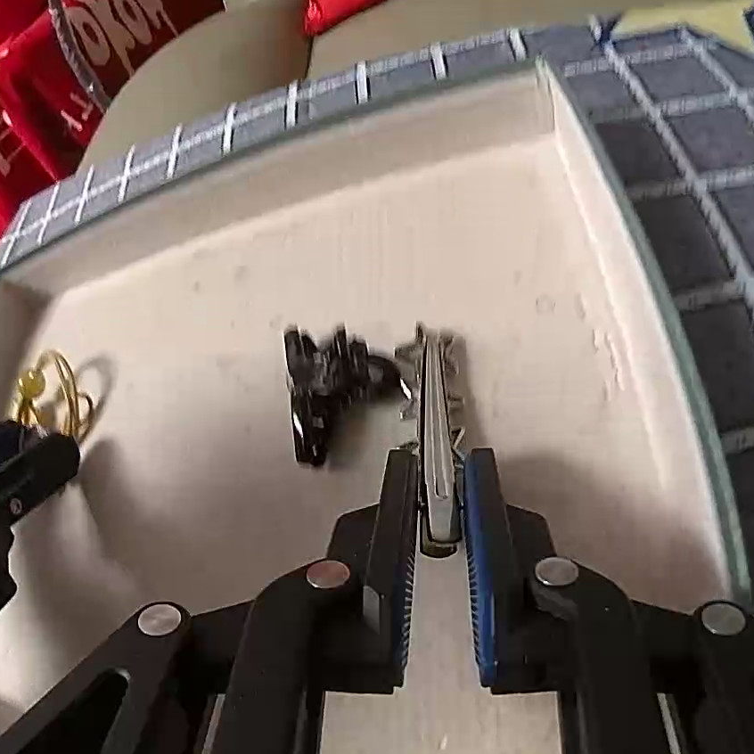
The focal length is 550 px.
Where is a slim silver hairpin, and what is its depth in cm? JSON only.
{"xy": [438, 427], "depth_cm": 13.5}
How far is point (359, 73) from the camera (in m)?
0.259
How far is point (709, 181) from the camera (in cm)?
16.3
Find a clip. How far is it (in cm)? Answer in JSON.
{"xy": [322, 387], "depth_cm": 14.0}
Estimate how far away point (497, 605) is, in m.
0.069
